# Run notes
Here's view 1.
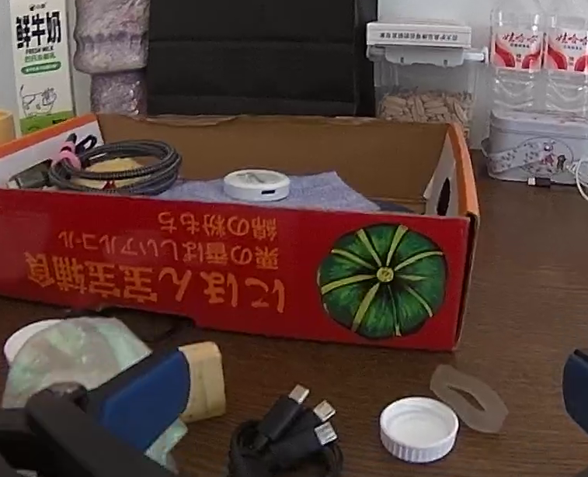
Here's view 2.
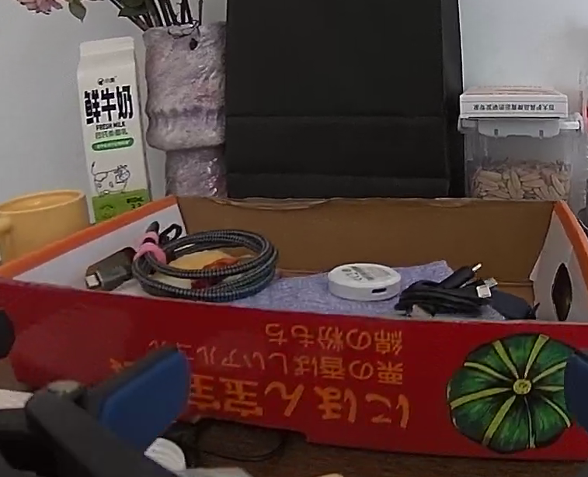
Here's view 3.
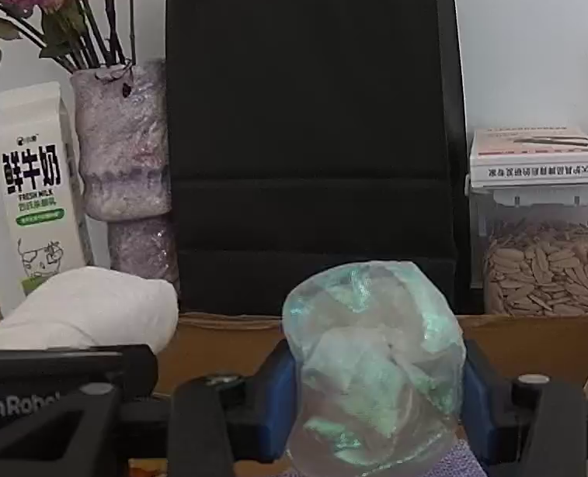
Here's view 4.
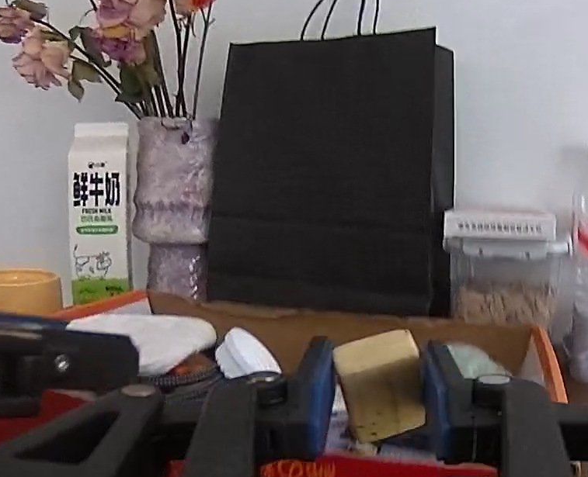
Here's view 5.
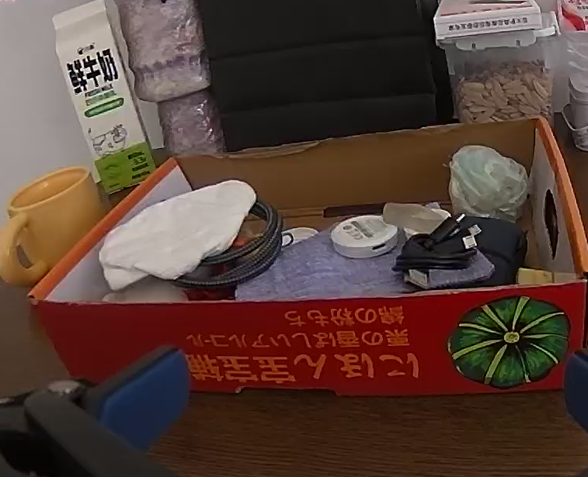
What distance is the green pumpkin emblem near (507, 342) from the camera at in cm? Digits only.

26.0

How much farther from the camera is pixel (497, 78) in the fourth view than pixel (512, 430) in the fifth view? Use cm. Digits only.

35.1

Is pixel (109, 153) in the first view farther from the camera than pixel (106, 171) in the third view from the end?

no

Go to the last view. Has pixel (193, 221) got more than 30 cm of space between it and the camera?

yes

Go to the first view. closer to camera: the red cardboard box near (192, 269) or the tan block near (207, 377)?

tan block

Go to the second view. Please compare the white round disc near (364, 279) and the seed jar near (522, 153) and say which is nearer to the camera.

white round disc

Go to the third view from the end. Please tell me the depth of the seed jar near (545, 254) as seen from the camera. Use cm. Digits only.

39.4

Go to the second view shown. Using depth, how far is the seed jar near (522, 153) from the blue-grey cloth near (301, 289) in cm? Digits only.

31.4

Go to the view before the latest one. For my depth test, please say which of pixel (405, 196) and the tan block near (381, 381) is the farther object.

pixel (405, 196)

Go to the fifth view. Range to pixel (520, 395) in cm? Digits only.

27.8

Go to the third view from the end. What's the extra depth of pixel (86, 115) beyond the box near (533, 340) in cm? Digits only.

23.1

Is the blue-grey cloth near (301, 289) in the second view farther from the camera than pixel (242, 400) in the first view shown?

yes

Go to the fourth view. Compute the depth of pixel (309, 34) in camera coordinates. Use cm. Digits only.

70.3

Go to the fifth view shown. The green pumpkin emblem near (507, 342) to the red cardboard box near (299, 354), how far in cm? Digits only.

10.7

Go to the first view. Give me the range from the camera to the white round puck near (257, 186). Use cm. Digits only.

34.0

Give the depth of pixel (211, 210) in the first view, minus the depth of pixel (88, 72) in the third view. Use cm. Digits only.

-24.4

